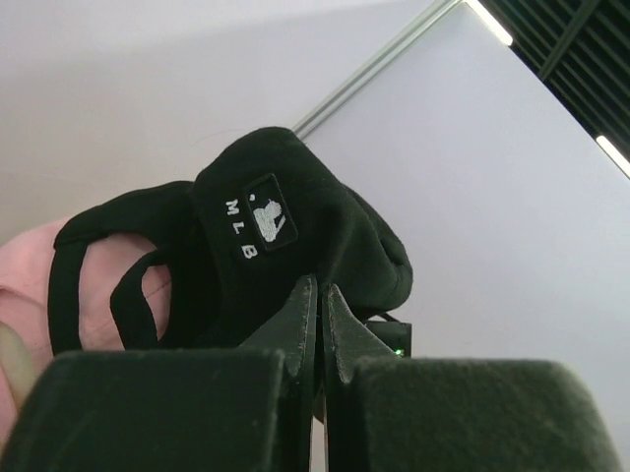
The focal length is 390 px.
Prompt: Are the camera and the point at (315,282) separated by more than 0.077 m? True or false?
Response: True

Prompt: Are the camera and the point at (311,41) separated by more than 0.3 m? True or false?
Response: True

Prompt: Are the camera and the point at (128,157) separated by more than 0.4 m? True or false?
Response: True

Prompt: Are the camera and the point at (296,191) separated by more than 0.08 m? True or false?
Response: True

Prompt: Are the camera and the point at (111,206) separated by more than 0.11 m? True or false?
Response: True

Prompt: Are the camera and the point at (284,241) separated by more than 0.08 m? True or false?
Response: True

